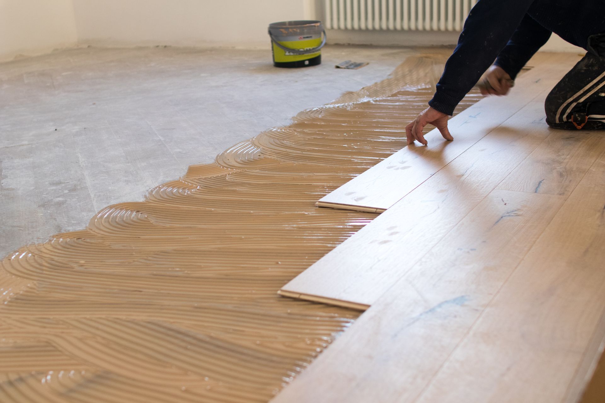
Prompt: Quick one: depth of the adhesive bucket (m)?
Response: 4.61 meters

Prompt: need width of the adhesive bucket
(in m)
Response: 0.29 meters

Prompt: I want to know how far the bucket handle at (298, 50) is from the adhesive bucket at (297, 43). (in m)
Response: 0.04 meters

Prompt: Measure longest side of the bucket handle. (in m)
Response: 0.28 meters

